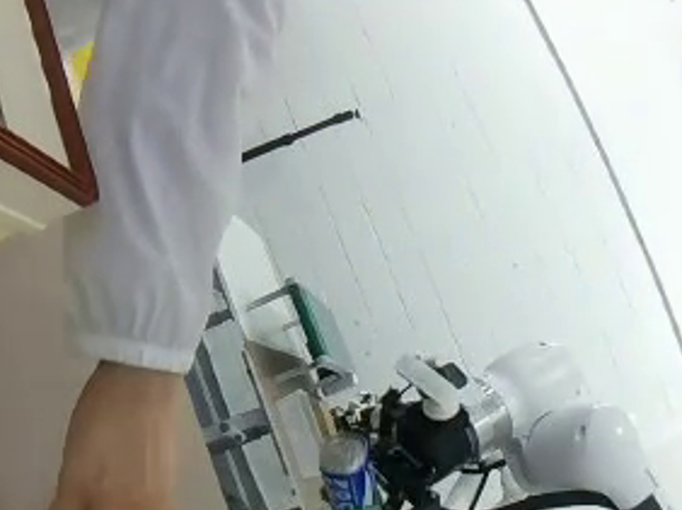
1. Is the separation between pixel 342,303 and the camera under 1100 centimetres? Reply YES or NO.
YES.
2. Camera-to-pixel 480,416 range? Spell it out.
Ninety-two centimetres.
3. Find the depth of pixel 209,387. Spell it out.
Four hundred twenty-seven centimetres.
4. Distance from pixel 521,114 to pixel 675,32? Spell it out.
Ninety-seven centimetres.
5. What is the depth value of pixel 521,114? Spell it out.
Four hundred fifty-six centimetres.
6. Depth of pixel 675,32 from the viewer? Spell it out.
Four hundred thirty-eight centimetres.
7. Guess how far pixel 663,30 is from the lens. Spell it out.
Four hundred thirty-nine centimetres.
